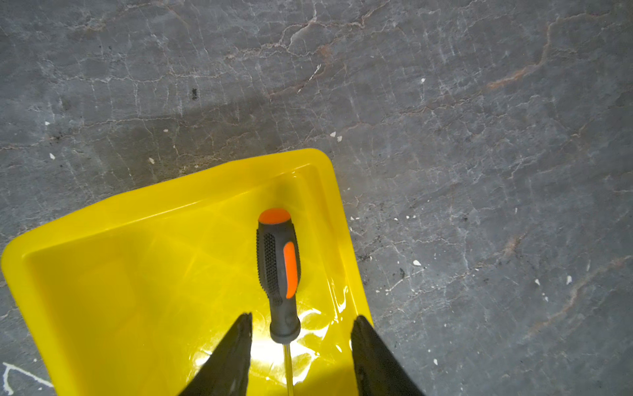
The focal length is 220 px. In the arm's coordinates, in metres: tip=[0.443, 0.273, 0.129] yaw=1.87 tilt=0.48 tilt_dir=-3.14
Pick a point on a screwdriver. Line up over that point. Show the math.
Screwdriver: at (279, 271)
Going straight down, the gripper lands at: (292, 286)
Gap right in the picture ≈ -0.008 m
Gap up in the picture ≈ 0.010 m
Picture right, in the arm's axes = (cos(yaw), sin(yaw)) = (cos(1.87), sin(1.87)) = (-0.295, 0.956)
Picture up, in the arm's axes = (-sin(yaw), cos(yaw)) = (-0.956, -0.295)
Move = gap right × picture right + gap up × picture up = -0.008 × (-0.295, 0.956) + 0.010 × (-0.956, -0.295) = (-0.007, -0.011) m
Goal = tip + move = (0.443, 0.273) + (-0.007, -0.011) = (0.436, 0.262) m
Length of the move = √((-0.007)² + (-0.011)²) = 0.013 m
Lined up to begin with (within 0.02 m)? 0.013 < 0.02, so yes
